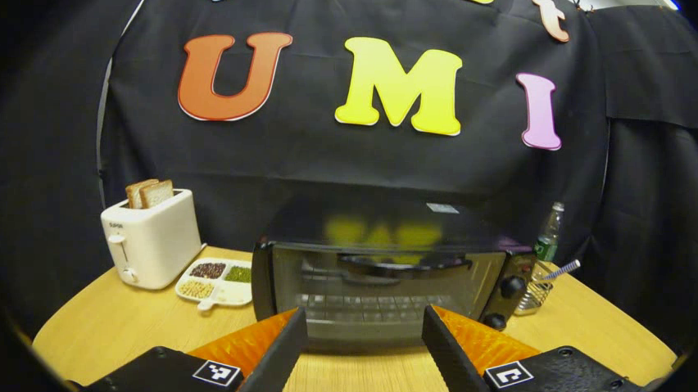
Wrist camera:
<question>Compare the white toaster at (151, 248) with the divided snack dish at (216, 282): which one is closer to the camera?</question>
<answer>It looks like the white toaster is nearer.</answer>
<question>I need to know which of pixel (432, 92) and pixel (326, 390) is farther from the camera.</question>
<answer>pixel (432, 92)</answer>
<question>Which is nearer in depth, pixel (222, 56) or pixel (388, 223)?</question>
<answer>Should be pixel (388, 223).</answer>
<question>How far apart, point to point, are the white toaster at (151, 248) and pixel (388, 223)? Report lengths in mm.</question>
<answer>Roughly 376 mm.</answer>
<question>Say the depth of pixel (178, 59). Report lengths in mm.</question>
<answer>About 504 mm.</answer>
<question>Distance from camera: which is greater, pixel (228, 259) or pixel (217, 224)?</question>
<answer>The more distant is pixel (217, 224).</answer>
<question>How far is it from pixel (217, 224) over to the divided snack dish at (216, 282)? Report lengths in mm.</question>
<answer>Around 244 mm, point to point.</answer>
